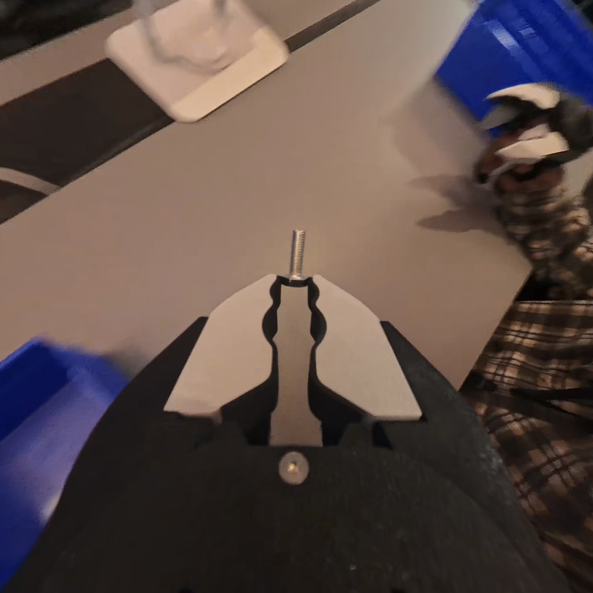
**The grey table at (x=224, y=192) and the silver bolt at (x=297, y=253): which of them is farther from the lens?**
grey table

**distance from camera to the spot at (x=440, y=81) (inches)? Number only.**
19

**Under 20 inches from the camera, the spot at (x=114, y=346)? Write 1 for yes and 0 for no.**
1

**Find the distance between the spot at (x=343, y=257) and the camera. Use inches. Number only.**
15

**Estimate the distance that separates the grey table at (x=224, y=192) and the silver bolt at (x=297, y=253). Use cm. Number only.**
27

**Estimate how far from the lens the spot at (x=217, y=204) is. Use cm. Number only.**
35

